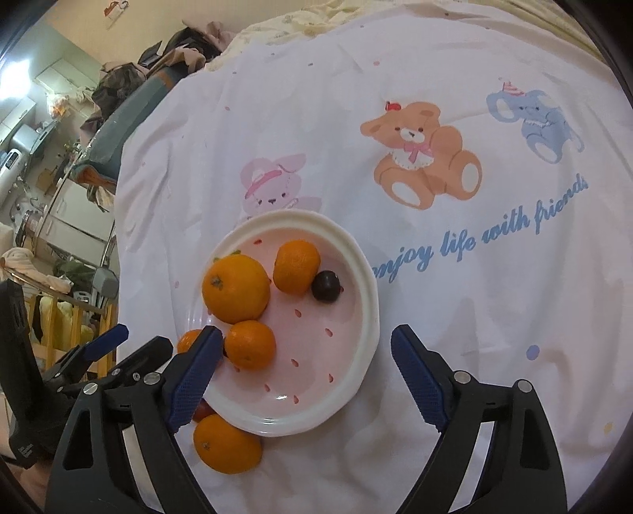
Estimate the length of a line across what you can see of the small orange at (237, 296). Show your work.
True span ≈ 5.7 cm
Edges: (229, 255), (242, 320)
Span in the image = √((242 - 229)² + (320 - 255)²) = 66 px
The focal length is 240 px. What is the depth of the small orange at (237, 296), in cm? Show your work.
Depth = focal length × true span / span in the image = 240 × 5.7 / 66 = 20.7 cm
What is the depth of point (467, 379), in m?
0.066
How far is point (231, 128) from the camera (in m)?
0.334
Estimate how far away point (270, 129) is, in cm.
31.3
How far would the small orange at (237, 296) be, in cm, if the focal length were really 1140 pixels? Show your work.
Depth = focal length × true span / span in the image = 1140 × 5.7 / 66 = 98.5 cm
